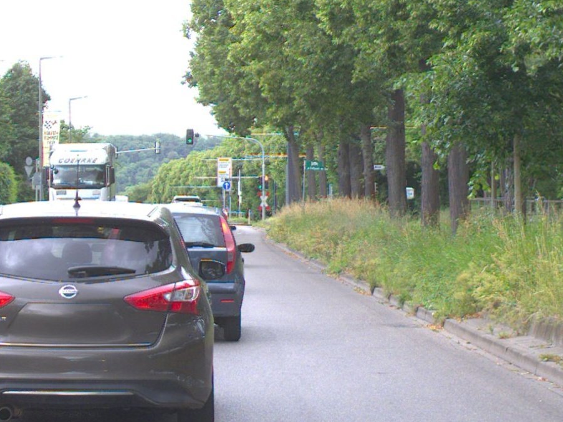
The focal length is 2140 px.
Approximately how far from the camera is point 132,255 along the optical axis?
41.7 feet

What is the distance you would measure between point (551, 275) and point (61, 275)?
11.9 metres

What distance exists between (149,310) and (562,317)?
33.3ft

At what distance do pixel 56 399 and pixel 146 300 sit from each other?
79 cm

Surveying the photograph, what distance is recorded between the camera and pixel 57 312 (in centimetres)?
1250

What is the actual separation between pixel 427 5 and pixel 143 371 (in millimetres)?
27637

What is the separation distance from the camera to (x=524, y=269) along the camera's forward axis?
80.8ft

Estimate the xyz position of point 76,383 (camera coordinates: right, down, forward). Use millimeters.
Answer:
(-1195, 1000, 12400)

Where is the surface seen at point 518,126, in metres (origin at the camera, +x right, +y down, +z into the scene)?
(3.67, -1.29, 33.24)

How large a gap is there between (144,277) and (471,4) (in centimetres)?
2198

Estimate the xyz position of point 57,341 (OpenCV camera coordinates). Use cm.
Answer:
(-131, 76, 1251)

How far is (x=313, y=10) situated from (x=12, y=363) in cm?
3887

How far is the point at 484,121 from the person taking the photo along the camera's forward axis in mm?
34744

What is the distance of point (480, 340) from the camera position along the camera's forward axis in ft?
80.7

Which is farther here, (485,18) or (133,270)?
(485,18)

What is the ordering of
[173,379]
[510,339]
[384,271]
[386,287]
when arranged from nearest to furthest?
[173,379]
[510,339]
[386,287]
[384,271]

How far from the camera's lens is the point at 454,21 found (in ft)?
131

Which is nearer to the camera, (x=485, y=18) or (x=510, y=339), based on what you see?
(x=510, y=339)

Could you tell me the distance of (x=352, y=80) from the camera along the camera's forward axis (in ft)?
198

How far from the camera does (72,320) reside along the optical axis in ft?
40.9

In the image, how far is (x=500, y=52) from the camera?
33.1 meters

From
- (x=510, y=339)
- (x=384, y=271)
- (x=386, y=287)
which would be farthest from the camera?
(x=384, y=271)

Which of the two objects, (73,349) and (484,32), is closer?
(73,349)
